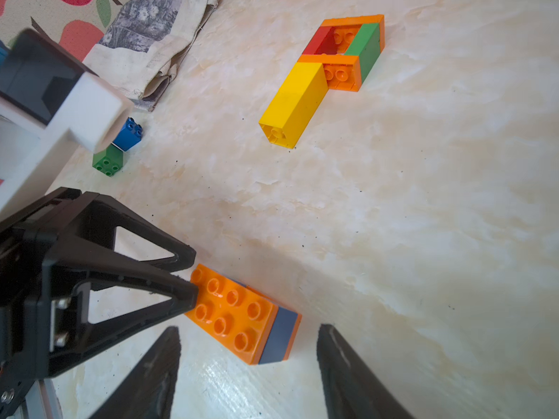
Input: what sideways move puts the gripper in line with the green brick at (x=363, y=47)? Round it.
Output: 11 centimetres to the right
Input: Teleop here — fingers closer to the orange brick at (x=342, y=67) or the orange-topped block at (x=234, y=313)?
Output: The orange-topped block
Input: Give the up/down error between the gripper's forward axis and the green brick at (x=363, y=47), measured in the wrist camera view. Round it.
Output: 11 centimetres up
